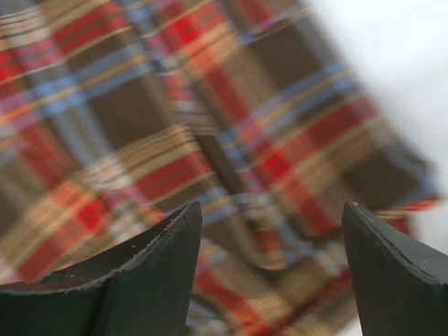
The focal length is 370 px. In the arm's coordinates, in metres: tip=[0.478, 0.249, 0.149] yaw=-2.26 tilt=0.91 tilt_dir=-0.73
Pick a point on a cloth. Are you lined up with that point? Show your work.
Cloth: pixel (155, 78)
Spot straight below the gripper: (261, 191)
Error right in the image ~ -0.079 m
Error up in the image ~ 0.084 m
Image right, in the arm's axes = (cos(yaw), sin(yaw)) = (cos(-2.26), sin(-2.26)) = (-0.636, -0.772)
Image up, in the arm's axes = (-sin(yaw), cos(yaw)) = (0.772, -0.636)
Move = error right * image right + error up * image up = -0.079 * (-0.636, -0.772) + 0.084 * (0.772, -0.636) = (0.115, 0.008) m
Goal = tip + move = (0.478, 0.249) + (0.115, 0.008) = (0.593, 0.257) m
Length of the move = sqrt(0.115**2 + 0.008**2) = 0.115 m
Lined up (within 0.02 m)? 0.115 >= 0.02, so no
